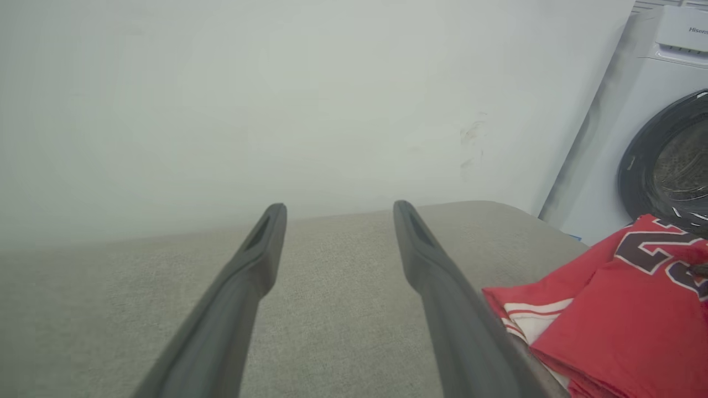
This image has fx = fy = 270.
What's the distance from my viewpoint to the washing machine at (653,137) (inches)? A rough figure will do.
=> 32 inches
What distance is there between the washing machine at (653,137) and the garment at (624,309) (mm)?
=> 937 millimeters
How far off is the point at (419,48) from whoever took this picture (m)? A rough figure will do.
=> 0.59 meters
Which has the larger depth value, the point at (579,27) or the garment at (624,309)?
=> the point at (579,27)
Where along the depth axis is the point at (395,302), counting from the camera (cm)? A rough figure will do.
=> 29 centimeters
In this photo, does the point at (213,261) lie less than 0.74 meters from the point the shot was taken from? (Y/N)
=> Y
